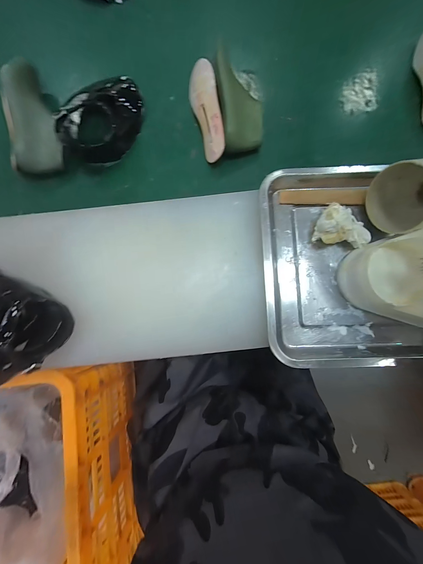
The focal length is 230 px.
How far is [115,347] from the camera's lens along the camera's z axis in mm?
348

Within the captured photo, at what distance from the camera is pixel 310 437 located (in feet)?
1.260

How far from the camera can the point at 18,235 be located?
352 millimetres

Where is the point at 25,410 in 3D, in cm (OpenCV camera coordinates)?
(-39.4, 27.3, 49.5)

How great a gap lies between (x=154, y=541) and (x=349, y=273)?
356 mm

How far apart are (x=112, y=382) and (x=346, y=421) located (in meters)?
0.999

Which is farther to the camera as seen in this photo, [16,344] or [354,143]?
[354,143]

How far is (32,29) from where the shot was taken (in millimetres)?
527

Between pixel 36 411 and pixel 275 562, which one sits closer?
pixel 275 562

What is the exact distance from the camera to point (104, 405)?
46.7 centimetres

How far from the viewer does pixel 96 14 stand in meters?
0.504

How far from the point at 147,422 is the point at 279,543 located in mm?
295

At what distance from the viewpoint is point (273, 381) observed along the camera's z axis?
445 mm

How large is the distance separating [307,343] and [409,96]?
508 millimetres

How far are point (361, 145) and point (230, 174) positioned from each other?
1.127 feet

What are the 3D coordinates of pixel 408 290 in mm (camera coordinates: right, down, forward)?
(256, 10, 303)

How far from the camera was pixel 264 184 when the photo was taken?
1.156ft

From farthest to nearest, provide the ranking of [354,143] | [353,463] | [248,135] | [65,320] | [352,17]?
1. [353,463]
2. [352,17]
3. [354,143]
4. [248,135]
5. [65,320]

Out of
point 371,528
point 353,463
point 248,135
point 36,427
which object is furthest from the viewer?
point 353,463

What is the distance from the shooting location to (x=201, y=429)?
36.1cm

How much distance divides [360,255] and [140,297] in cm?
32.1

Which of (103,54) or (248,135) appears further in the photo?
(103,54)

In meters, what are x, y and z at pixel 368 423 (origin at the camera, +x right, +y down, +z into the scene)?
(0.681, 0.615, 1.010)
